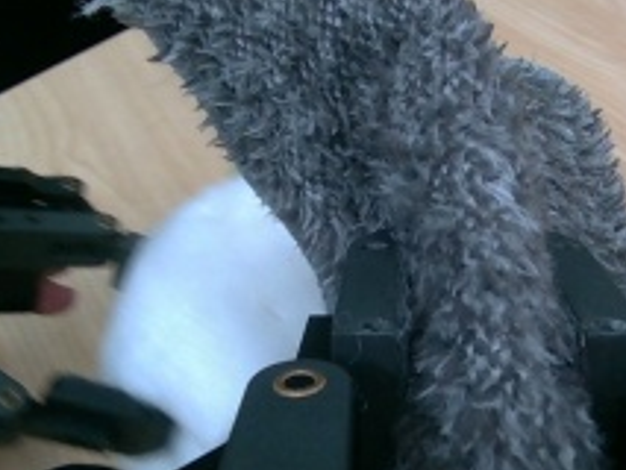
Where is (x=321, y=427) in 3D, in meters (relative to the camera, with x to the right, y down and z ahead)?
(0.001, 0.019, 0.064)

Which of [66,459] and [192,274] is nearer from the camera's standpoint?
[192,274]

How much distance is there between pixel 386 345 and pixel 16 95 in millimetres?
450

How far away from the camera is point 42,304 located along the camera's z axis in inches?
10.29

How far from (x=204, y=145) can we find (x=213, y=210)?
189mm

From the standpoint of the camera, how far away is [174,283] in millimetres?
202

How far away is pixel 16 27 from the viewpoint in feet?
2.382

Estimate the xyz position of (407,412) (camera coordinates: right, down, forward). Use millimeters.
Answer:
(12, 22, 77)

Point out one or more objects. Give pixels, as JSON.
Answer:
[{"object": "fuzzy grey cloth", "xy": [436, 257]}]

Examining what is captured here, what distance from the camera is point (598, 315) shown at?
75 mm

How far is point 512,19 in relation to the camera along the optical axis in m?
0.400

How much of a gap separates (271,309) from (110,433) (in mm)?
59

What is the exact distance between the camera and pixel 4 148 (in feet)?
1.415

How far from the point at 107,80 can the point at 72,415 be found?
30.8cm

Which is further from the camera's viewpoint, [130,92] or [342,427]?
[130,92]

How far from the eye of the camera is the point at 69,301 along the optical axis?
0.268m

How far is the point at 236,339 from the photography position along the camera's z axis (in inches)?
7.33

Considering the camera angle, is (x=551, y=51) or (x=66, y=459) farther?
(x=551, y=51)
